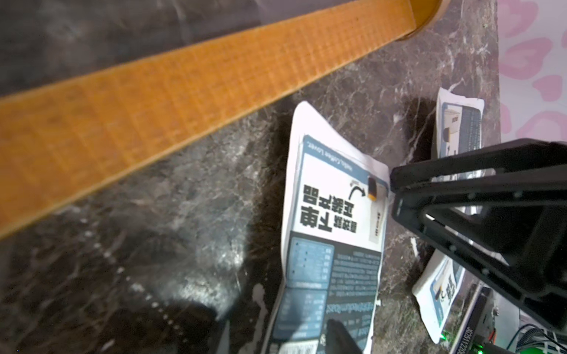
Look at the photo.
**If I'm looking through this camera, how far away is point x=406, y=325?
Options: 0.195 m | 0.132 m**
0.195 m

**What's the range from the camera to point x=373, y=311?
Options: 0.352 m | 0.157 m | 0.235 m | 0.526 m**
0.157 m

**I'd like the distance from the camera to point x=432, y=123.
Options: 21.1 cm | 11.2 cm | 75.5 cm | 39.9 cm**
21.1 cm

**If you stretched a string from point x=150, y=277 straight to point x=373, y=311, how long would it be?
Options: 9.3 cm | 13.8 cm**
13.8 cm

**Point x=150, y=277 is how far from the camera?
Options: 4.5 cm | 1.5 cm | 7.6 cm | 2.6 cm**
7.6 cm

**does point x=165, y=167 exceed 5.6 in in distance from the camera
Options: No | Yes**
No

